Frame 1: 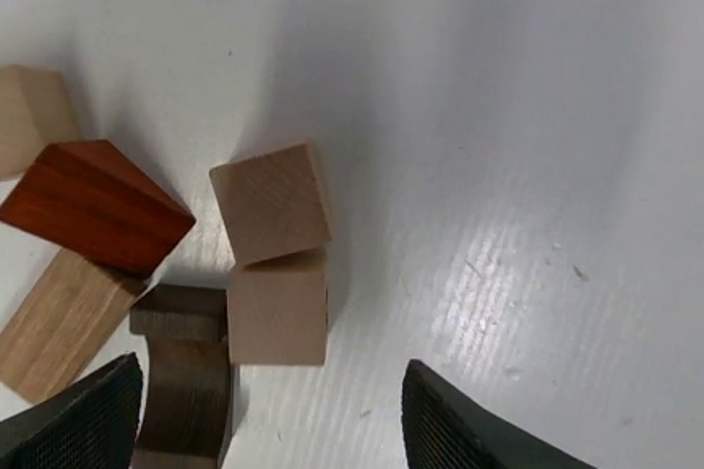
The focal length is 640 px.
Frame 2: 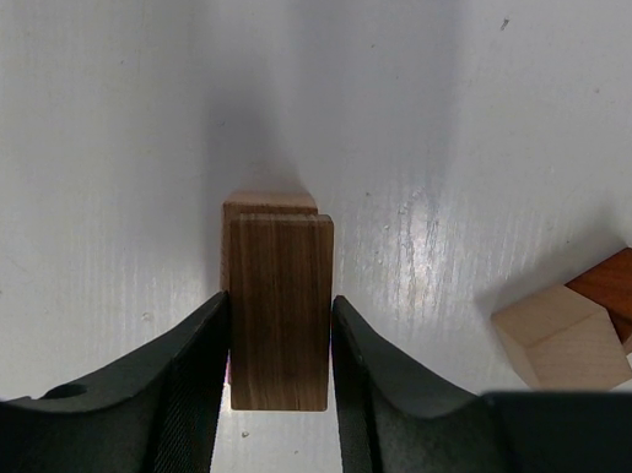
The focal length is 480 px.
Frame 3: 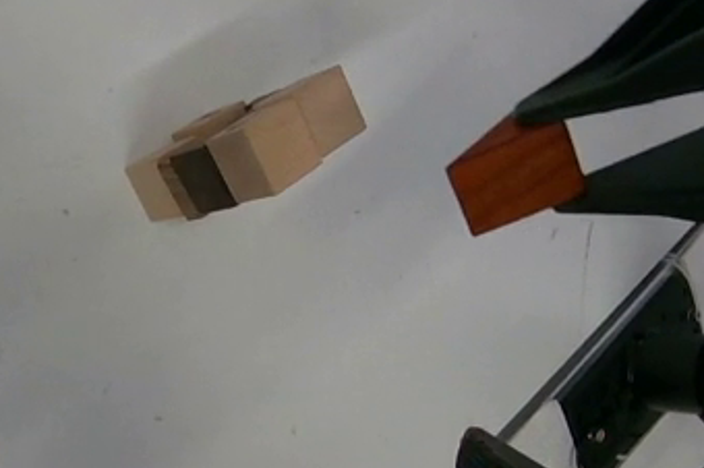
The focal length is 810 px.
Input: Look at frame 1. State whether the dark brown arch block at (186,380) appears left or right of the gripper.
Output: Left.
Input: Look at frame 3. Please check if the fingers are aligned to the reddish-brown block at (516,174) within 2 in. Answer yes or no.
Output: No.
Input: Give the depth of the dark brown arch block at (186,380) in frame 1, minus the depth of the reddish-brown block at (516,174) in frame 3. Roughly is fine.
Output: -2 in.
